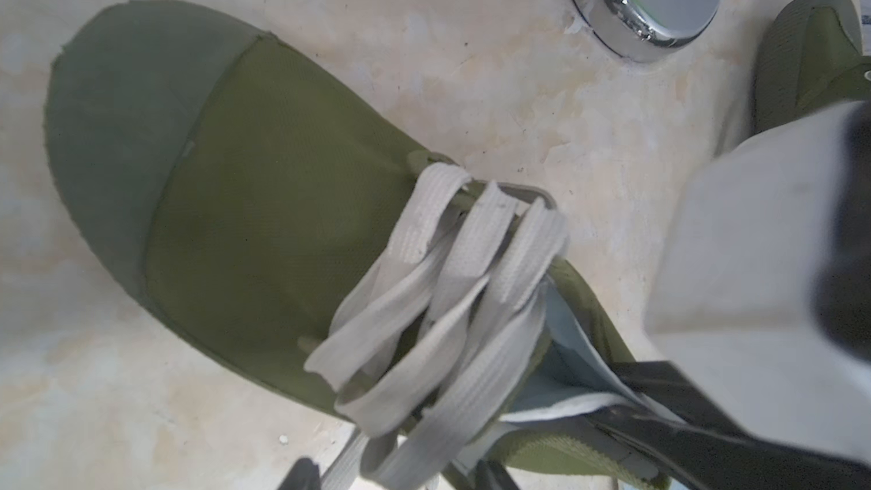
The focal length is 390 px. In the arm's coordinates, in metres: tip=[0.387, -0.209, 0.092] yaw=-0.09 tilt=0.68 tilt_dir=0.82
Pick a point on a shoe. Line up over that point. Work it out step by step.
Shoe: at (816, 70)
Spot straight below the gripper: (381, 466)
Gap right in the picture ≈ 0.365 m
Gap up in the picture ≈ 0.179 m
Picture right, in the arm's axes = (cos(yaw), sin(yaw)) = (cos(-0.09), sin(-0.09)) = (0.996, -0.090)
Picture up, in the arm's axes = (-sin(yaw), cos(yaw)) = (0.090, 0.996)
Move = gap right × picture right + gap up × picture up = 0.365 × (0.996, -0.090) + 0.179 × (0.090, 0.996) = (0.380, 0.145) m
New position = tip + move = (0.387, -0.209) + (0.380, 0.145) = (0.767, -0.064) m
Distance to move = √(0.380² + 0.145²) = 0.407 m
Already lined up (within 0.02 m)? 0.407 ≥ 0.02, so no
